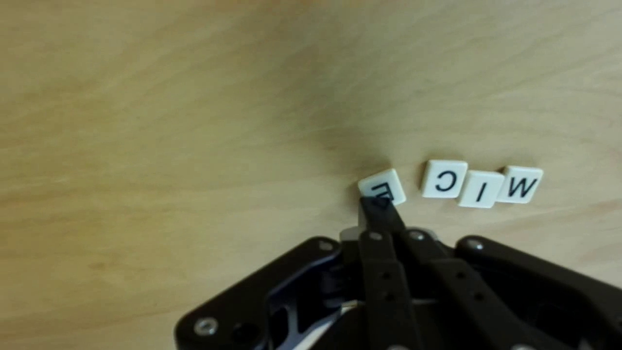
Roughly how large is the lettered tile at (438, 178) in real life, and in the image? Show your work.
Actual size ~ 1.9 cm
Opposite edges: (423, 178), (463, 179)
Size in the image = sqrt((463 - 423)**2 + (179 - 178)**2) = 40 px
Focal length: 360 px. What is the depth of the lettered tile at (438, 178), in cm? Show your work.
Depth = focal length * actual size / size in the image = 360 * 1.9 / 40 = 17.1 cm
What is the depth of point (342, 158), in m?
0.161
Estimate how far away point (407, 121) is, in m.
0.155
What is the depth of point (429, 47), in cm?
14.0
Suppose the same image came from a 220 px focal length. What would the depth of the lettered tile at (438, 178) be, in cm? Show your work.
Depth = focal length * actual size / size in the image = 220 * 1.9 / 40 = 10.4 cm
